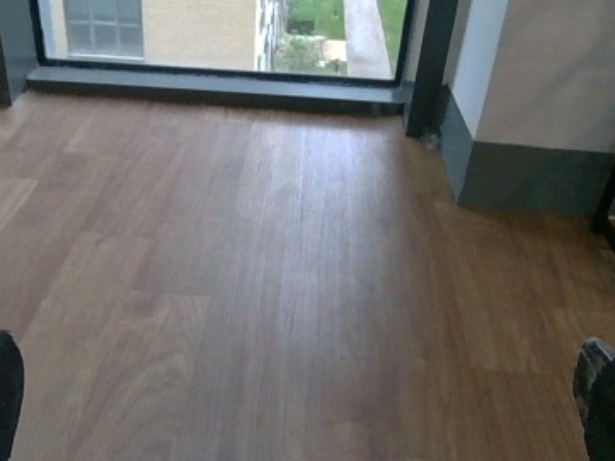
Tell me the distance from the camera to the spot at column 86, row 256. ~0.955 meters
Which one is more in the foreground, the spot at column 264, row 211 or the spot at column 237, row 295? the spot at column 237, row 295
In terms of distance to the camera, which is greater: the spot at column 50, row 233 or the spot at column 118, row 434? the spot at column 50, row 233
